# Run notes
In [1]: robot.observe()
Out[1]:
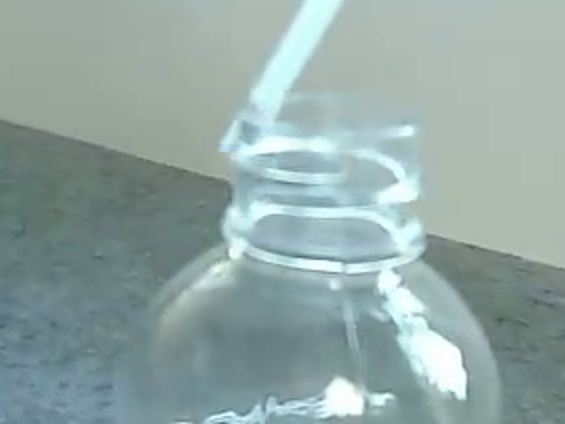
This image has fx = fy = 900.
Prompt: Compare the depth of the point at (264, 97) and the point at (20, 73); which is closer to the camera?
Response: The point at (264, 97).

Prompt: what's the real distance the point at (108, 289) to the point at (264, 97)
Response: 15.7 cm.

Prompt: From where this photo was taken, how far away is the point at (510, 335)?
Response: 41.2 cm.

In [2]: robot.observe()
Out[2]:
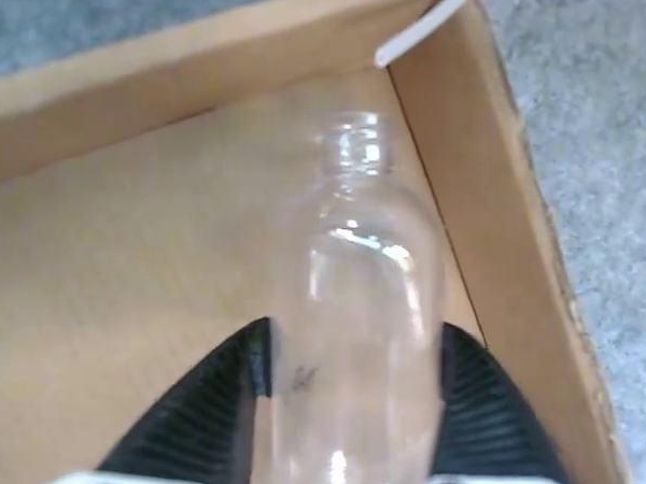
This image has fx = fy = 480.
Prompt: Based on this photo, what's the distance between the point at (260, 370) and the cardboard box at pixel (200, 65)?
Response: 6.7 cm.

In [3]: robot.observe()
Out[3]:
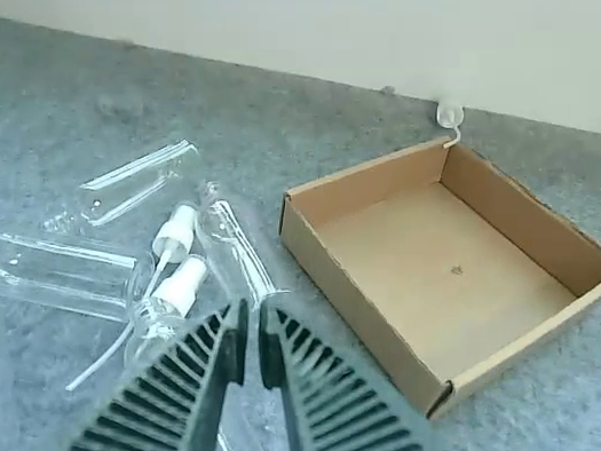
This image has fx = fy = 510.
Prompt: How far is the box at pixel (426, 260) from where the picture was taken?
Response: 36.1 cm.

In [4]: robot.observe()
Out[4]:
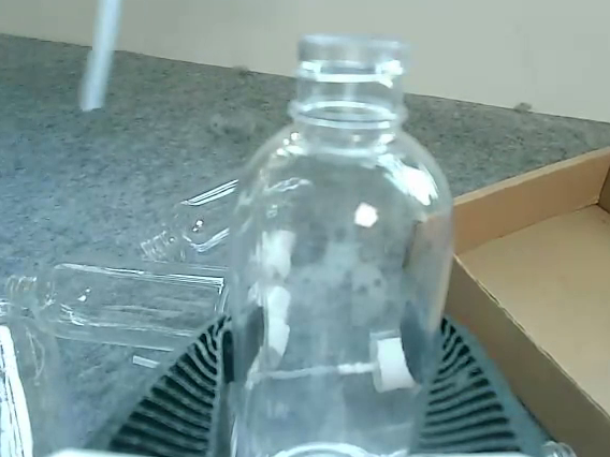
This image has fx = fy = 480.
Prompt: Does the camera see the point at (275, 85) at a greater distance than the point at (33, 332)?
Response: Yes.

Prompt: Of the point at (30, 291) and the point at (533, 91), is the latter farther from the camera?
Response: Yes.

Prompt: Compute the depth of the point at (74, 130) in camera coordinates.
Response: 41.2 cm.

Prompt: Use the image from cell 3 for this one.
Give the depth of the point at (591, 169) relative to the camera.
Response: 45.4 cm.

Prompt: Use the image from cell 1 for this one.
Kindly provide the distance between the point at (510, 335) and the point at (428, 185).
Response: 11.1 cm.

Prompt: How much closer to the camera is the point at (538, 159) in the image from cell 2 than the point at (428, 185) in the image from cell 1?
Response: 34.3 cm.

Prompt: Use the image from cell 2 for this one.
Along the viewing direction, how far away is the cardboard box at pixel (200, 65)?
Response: 9.9 cm.

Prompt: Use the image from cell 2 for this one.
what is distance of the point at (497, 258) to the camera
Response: 12.5 cm.

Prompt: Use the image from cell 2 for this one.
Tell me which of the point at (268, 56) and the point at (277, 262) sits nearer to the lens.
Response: The point at (268, 56).

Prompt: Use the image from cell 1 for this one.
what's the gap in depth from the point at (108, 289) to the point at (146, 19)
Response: 11.4 cm.

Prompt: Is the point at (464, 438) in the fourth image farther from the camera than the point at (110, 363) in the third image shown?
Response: No.

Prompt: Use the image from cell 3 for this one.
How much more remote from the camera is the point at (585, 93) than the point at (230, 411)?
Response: 20.2 cm.

